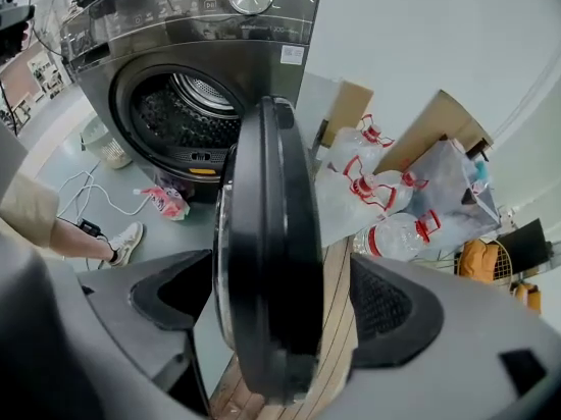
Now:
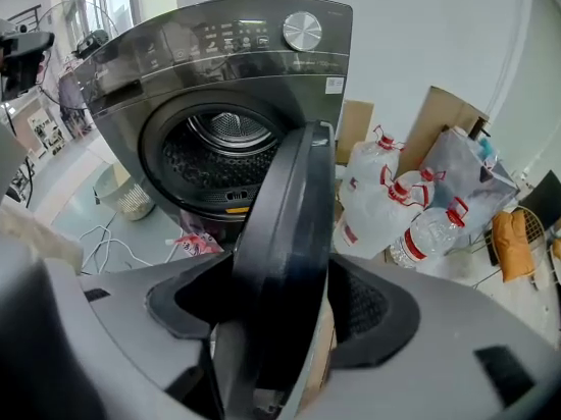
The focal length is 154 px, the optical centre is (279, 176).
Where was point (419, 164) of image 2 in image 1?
[407, 166]
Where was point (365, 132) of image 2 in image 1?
[358, 118]
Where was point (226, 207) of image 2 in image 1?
[190, 166]
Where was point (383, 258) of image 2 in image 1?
[345, 249]
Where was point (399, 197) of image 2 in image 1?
[361, 192]
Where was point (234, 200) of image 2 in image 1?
[197, 160]
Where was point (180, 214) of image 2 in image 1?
[152, 167]
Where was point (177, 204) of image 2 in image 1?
[147, 158]
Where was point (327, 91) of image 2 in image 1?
[283, 60]
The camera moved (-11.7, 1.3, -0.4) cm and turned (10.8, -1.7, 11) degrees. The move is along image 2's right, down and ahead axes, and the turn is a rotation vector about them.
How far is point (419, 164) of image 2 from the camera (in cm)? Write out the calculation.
Same point in image 1: (407, 166)
Lens distortion: too large to triangulate
Depth by eye ≈ 100.3 cm
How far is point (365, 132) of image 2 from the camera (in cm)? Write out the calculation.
Same point in image 1: (358, 118)
Lens distortion: too large to triangulate
Depth by eye ≈ 97.1 cm
